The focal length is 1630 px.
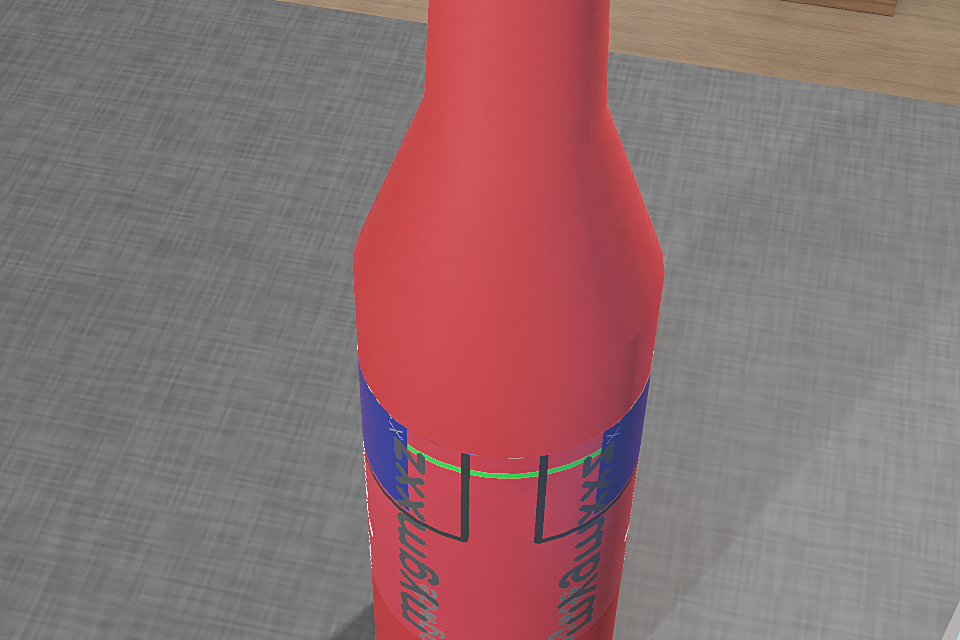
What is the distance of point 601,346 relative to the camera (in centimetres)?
29.5

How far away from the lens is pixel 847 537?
0.44 metres

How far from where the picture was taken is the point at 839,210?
523mm

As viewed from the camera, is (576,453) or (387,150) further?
(387,150)

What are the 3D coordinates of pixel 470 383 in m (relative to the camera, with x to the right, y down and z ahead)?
(-0.002, 0.012, 0.295)

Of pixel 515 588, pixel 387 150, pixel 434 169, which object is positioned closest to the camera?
pixel 434 169

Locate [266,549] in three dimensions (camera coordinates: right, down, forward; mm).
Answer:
(-57, 61, 432)

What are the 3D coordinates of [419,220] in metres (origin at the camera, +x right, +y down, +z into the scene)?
(-0.011, -0.018, 0.286)

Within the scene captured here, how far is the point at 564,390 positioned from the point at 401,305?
0.110ft

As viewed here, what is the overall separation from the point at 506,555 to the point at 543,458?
0.03 meters

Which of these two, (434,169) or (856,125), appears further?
(856,125)

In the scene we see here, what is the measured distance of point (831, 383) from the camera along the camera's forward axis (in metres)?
0.47

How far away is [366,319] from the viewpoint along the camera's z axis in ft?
1.00

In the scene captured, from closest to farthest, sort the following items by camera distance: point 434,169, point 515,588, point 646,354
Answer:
point 434,169 → point 646,354 → point 515,588

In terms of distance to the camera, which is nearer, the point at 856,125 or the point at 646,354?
the point at 646,354

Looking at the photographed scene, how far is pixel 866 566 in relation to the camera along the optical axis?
0.43m

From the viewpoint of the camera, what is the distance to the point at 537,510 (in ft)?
1.06

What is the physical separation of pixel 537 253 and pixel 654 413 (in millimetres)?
192

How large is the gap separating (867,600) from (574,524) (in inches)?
5.00

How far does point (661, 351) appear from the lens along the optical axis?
18.96 inches

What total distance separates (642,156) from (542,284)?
26.3 centimetres

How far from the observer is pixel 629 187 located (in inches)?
11.54

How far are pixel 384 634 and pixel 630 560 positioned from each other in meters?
0.08
